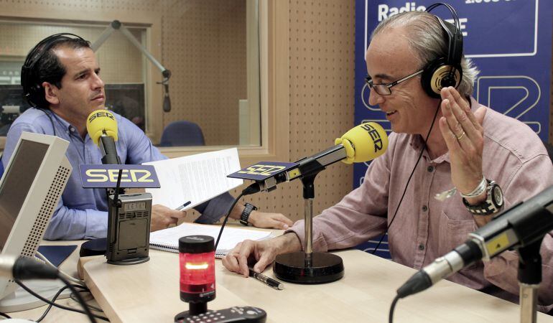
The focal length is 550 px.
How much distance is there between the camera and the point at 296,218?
9.98 feet

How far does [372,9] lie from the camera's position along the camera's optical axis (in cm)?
288

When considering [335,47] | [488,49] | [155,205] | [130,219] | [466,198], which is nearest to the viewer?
[466,198]

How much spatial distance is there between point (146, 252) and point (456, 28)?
0.93m

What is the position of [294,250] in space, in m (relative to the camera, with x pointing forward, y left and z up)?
(1.44, -0.05, -0.23)

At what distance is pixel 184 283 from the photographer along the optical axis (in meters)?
0.90

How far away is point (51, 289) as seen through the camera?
124 centimetres

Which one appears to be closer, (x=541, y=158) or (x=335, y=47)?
(x=541, y=158)

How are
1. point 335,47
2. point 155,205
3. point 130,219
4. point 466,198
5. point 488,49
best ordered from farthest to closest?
point 335,47
point 488,49
point 155,205
point 130,219
point 466,198

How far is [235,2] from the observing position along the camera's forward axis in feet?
10.5

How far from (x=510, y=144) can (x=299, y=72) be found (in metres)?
1.82

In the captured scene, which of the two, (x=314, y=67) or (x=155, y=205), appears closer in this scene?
(x=155, y=205)

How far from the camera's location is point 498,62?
259cm

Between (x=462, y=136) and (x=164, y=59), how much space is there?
2.37 m

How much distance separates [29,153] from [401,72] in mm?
901

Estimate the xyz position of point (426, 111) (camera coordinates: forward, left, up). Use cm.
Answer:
(143, -39, 13)

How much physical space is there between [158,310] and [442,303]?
0.55 m

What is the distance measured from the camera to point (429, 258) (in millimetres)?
1455

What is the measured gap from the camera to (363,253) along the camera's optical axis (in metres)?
1.50

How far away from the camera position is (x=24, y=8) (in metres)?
2.78

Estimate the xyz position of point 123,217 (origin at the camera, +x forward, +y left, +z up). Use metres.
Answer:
(1.31, 0.37, -0.13)

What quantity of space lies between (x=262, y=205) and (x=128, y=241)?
5.44 ft

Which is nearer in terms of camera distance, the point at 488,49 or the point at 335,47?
the point at 488,49
